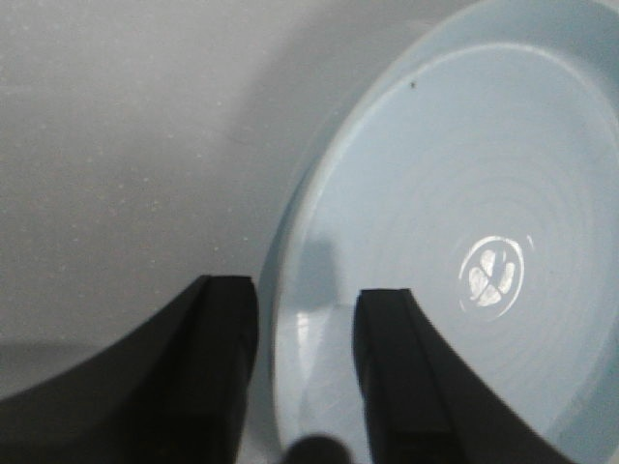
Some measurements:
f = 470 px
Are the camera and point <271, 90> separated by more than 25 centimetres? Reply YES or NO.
NO

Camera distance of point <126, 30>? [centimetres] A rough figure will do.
10

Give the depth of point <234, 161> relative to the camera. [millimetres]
118

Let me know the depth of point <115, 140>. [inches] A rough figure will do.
4

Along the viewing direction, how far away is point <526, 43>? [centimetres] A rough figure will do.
15

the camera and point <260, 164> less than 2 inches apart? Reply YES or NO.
NO

